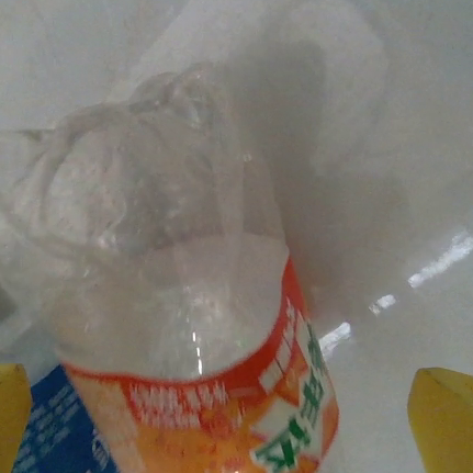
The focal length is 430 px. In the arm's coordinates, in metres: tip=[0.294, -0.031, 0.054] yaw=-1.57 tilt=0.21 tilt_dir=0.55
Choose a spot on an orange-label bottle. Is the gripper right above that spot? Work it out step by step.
Orange-label bottle: pixel (192, 329)
Spot straight below the gripper: (219, 385)
Offset right in the image ≈ -0.003 m
Offset up in the image ≈ 0.024 m
Image right, in the arm's axes = (cos(yaw), sin(yaw)) = (cos(-1.57), sin(-1.57)) = (0.001, -1.000)
Image up, in the arm's axes = (-sin(yaw), cos(yaw)) = (1.000, 0.001)
Move = offset right × image right + offset up × image up = -0.003 × (0.001, -1.000) + 0.024 × (1.000, 0.001) = (0.024, 0.003) m
New position = tip + move = (0.294, -0.031) + (0.024, 0.003) = (0.318, -0.028) m
Length of the move = √(0.024² + 0.003²) = 0.024 m
Lined up (within 0.02 m)? 0.024 ≥ 0.02, so no
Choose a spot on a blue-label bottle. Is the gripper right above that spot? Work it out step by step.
Blue-label bottle: pixel (67, 435)
Spot straight below the gripper: (219, 385)
Offset right in the image ≈ -0.040 m
Offset up in the image ≈ -0.023 m
Image right, in the arm's axes = (cos(yaw), sin(yaw)) = (cos(-1.57), sin(-1.57)) = (0.001, -1.000)
Image up, in the arm's axes = (-sin(yaw), cos(yaw)) = (1.000, 0.001)
Move = offset right × image right + offset up × image up = -0.040 × (0.001, -1.000) + (-0.023) × (1.000, 0.001) = (-0.023, 0.040) m
New position = tip + move = (0.294, -0.031) + (-0.023, 0.040) = (0.271, 0.009) m
Length of the move = √((-0.023)² + 0.040²) = 0.046 m
Lined up (within 0.02 m)? 0.046 ≥ 0.02, so no
